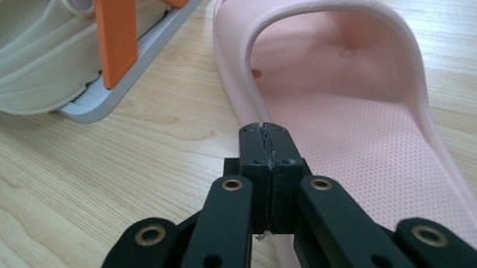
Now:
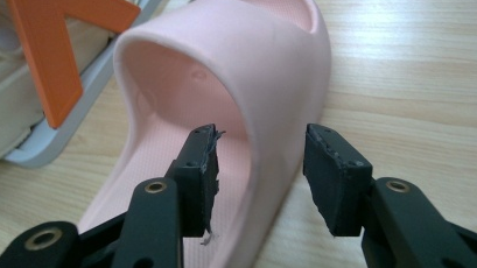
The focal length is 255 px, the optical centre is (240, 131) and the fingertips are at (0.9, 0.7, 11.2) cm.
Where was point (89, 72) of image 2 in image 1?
[144, 41]
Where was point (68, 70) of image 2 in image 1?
[129, 35]
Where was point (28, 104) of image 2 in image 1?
[88, 62]
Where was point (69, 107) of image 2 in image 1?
[124, 71]
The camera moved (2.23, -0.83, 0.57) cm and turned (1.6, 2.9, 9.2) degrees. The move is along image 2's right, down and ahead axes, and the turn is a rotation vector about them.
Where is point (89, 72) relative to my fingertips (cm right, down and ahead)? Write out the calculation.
Match in image 1: (144, 41)
Lens distortion: small
With the camera's turn undone = (144, 41) rotated by (-1.6, -2.9, -9.2) degrees = (117, 65)
Disparity in x = 117 - 89 = 28 px
Pixels from centre = 117 - 240 = -123 px
Depth = (focal length * move right - pixels from centre * move ahead) / disparity = (255 * 2.23 - (-123) * 0.57) / 28 = (568.65 - (-70.11)) / 28 = 638.76 / 28 = 22.8 cm
Right of the camera ≈ -13.7 cm
Down from the camera ≈ -5.3 cm
From the fingertips = (right, down, depth) - fingertips = (-13.7, -5.3, 22.8) - (0.9, 0.7, 11.2) = (-14.6, -6.0, 11.6) cm
Between the fingers? no
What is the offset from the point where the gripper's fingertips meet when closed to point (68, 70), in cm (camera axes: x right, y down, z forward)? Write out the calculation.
Match in image 1: (129, 35)
Lens distortion: small
With the camera's turn undone = (129, 35) rotated by (-1.6, -2.9, -9.2) degrees = (101, 61)
Disparity in x = 101 - 68 = 33 px
Pixels from centre = 101 - 240 = -139 px
Depth = (focal length * move right - pixels from centre * move ahead) / disparity = (255 * 2.23 - (-139) * 0.57) / 33 = (568.65 - (-79.23)) / 33 = 647.88 / 33 = 19.6 cm
Right of the camera ≈ -13.4 cm
Down from the camera ≈ -4.8 cm
From the fingertips = (right, down, depth) - fingertips = (-13.4, -4.8, 19.6) - (0.9, 0.7, 11.2) = (-14.3, -5.5, 8.4) cm
Between the fingers? no
